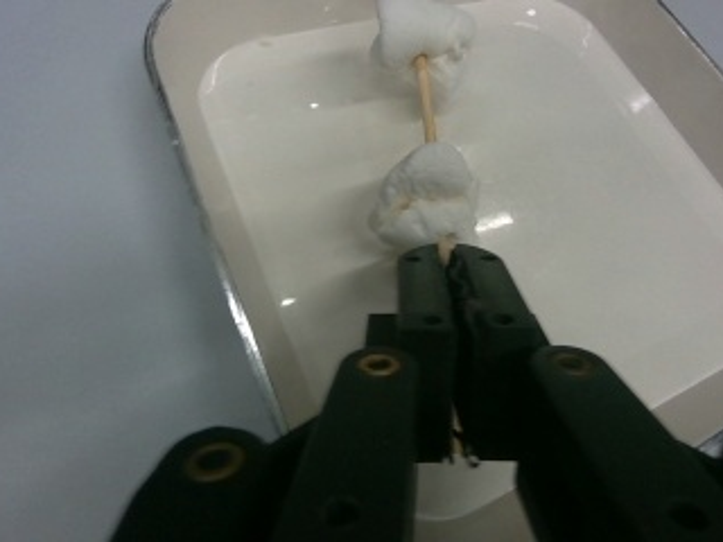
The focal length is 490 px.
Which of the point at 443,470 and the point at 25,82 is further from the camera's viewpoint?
the point at 25,82

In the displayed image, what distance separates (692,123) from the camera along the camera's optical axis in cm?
14.1

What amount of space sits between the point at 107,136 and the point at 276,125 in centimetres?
4.2

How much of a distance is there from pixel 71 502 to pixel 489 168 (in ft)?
0.40

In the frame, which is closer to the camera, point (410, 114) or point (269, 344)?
point (269, 344)

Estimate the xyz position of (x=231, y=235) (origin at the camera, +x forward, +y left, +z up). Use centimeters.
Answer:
(11.5, 3.0, 0.8)

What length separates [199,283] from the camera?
11.4cm

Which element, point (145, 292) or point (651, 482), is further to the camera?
point (145, 292)

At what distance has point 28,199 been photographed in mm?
119

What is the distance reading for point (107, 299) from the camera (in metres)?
0.11

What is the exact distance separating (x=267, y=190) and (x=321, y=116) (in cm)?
2.8

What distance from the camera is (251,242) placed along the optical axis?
117 mm

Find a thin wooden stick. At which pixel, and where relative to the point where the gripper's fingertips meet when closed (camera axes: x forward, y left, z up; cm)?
[428, 100], offset (0.2, 0.3, 4.8)

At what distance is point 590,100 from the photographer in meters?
0.15

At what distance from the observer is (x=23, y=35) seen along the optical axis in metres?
0.14

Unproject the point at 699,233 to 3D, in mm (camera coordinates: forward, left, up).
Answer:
(131, -96, 11)

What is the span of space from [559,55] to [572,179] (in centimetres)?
5.0

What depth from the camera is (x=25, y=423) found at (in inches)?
3.91
